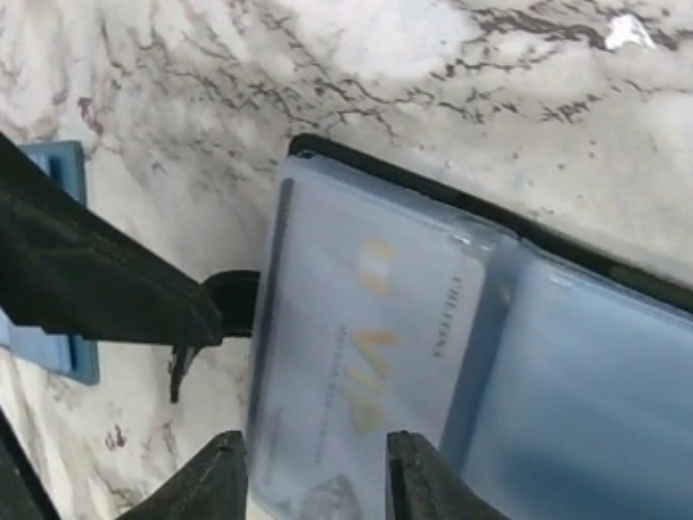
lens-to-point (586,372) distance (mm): 142
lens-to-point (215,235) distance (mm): 252
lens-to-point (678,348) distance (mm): 129
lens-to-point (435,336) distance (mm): 162
